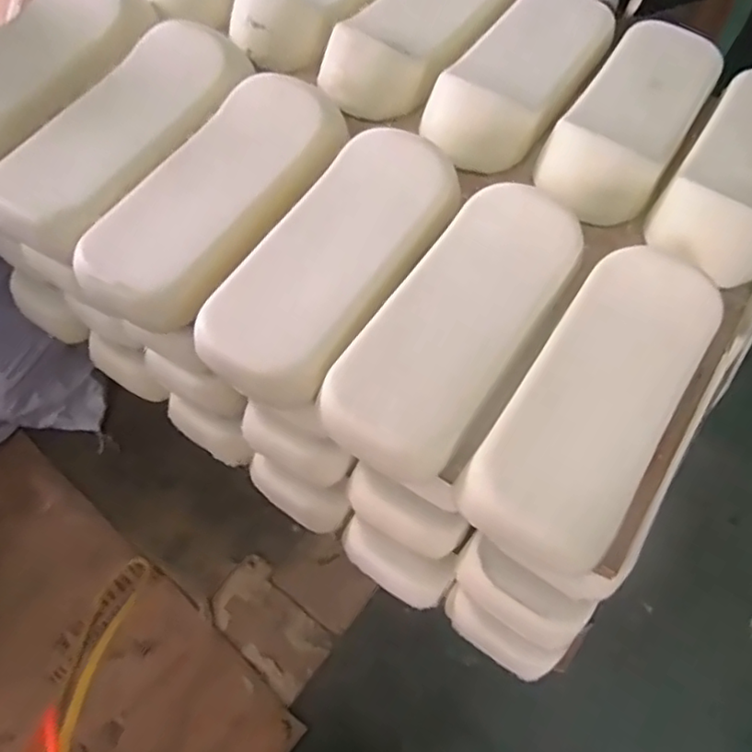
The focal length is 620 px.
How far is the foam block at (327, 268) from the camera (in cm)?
74.3
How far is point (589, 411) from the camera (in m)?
0.642
